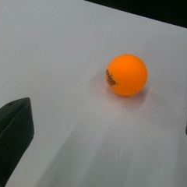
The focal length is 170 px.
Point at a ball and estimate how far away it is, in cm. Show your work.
Pixel: (127, 74)
Opposite edges: (127, 54), (127, 96)
Size in the image = 96 - 54 = 42 px
True size ~ 4.0 cm
Distance = focal length * true size / size in the image = 170 * 4.0 / 42 = 16.2 cm
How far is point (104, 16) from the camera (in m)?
0.31
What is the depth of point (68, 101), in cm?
16.6
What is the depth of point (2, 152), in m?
0.06
